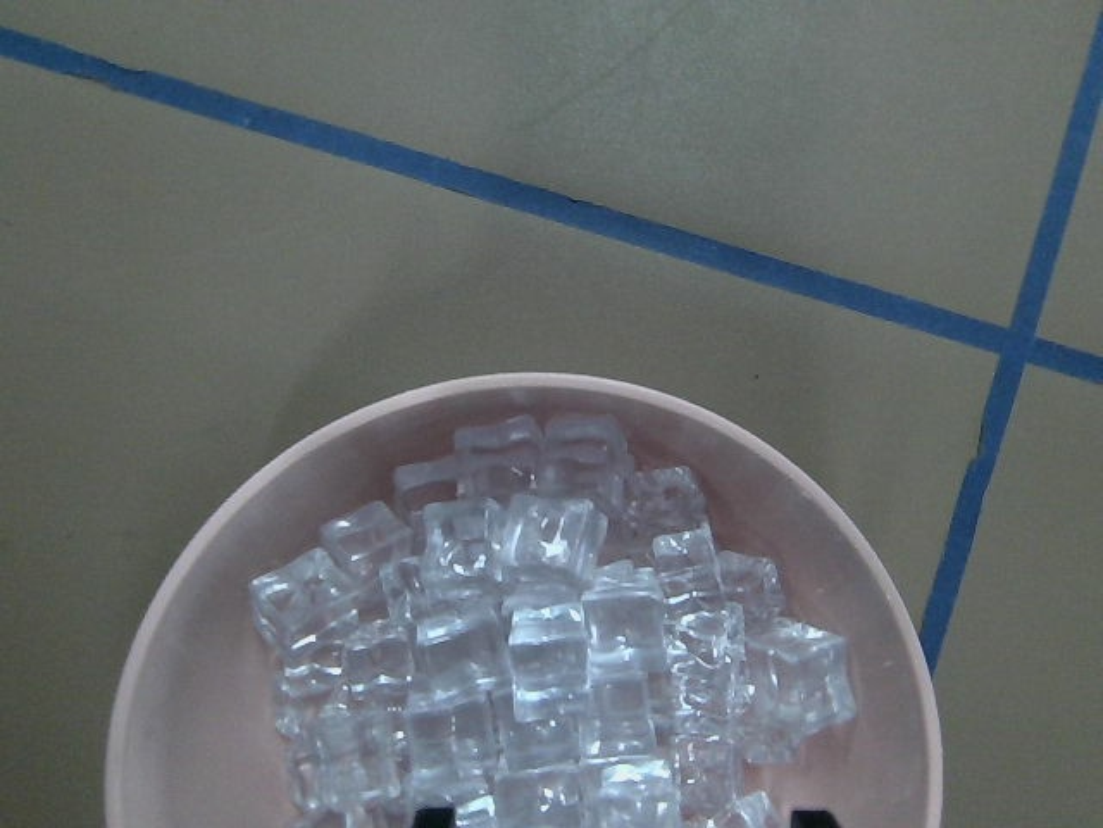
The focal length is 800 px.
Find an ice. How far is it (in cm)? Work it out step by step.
Position in the image: (495, 456)
Endpoints: (457, 464), (538, 455)
Size in the image = sqrt((538 - 457)**2 + (464 - 455)**2) = 81 px
True size ~ 2.4 cm
Distance = focal length * true size / size in the image = 800 * 2.4 / 81 = 23.7 cm
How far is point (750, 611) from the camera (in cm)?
23.9
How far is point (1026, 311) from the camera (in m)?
0.295
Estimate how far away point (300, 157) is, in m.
0.284
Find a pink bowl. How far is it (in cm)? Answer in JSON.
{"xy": [193, 746], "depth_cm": 21.7}
